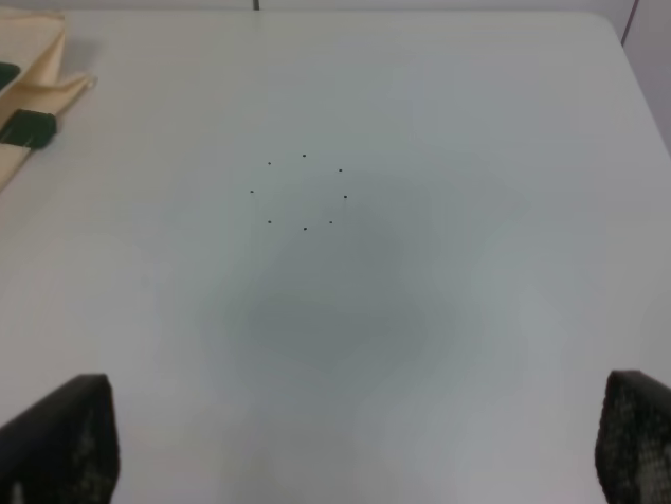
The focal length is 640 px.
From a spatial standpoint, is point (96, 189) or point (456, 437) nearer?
point (456, 437)

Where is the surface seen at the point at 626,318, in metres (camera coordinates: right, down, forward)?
(0.193, 0.044, 0.433)

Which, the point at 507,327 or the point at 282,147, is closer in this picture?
the point at 507,327

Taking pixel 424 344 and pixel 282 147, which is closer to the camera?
pixel 424 344

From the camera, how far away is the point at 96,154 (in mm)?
533

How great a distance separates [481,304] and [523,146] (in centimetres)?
17.7

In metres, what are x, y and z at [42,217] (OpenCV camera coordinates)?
(-0.218, -0.026, 0.485)

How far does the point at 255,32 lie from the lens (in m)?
0.662

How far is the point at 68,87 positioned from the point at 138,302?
26.2 centimetres

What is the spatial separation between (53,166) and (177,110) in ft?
0.378

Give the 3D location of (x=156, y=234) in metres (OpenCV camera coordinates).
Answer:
(-0.132, -0.013, 0.476)

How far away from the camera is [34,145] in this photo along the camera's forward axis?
1.756ft

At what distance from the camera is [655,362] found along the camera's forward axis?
410mm

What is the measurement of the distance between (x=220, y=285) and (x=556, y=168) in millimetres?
288

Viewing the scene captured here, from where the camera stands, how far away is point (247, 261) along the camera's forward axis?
461 millimetres

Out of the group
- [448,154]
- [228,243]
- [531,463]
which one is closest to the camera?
[531,463]

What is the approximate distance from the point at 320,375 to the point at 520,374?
0.124m

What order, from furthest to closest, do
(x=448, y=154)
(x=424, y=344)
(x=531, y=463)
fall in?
(x=448, y=154), (x=424, y=344), (x=531, y=463)

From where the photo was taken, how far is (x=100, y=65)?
0.617 meters

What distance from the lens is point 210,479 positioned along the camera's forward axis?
0.356 metres

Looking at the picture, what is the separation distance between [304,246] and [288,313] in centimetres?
6.1

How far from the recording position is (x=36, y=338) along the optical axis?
41.4 centimetres

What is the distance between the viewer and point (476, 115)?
0.575 metres
